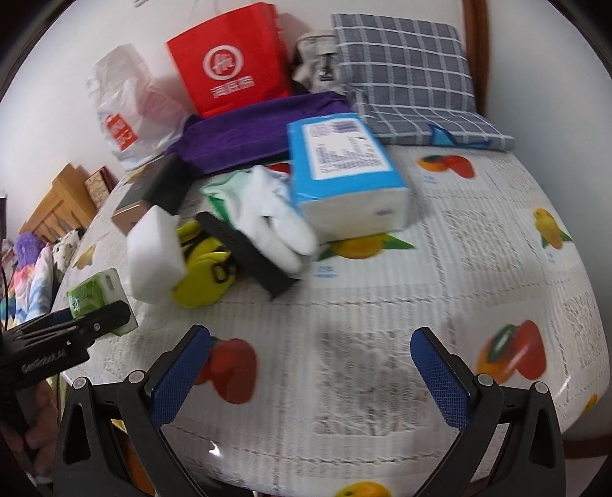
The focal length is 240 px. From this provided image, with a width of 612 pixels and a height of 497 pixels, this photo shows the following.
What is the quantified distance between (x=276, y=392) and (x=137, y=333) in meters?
0.168

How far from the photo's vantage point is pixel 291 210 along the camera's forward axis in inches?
7.27

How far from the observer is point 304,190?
178 mm

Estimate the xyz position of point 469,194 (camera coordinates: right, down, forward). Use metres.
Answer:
(0.184, -0.077, 0.222)

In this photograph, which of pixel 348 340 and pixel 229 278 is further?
pixel 229 278

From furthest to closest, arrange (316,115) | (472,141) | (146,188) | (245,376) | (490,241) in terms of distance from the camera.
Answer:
(316,115) → (472,141) → (146,188) → (490,241) → (245,376)

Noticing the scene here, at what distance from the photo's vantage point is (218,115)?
426 mm

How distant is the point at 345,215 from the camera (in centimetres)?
18.6

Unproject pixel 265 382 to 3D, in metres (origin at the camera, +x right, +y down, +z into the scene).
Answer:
(-0.033, 0.090, 0.154)

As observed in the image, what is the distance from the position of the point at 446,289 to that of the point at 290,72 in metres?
0.525

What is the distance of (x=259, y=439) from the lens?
129 mm

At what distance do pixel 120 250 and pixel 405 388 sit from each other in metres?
0.404

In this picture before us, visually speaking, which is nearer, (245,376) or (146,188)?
(245,376)

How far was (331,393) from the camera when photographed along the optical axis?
143 millimetres

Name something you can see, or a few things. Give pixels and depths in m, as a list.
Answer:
- grey checked cushion [406,69]: 0.297 m
- blue tissue box [344,172]: 0.180 m
- white glove [275,214]: 0.189 m

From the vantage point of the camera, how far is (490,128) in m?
0.258

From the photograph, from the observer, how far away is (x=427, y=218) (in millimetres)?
212

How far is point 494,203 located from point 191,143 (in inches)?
21.25
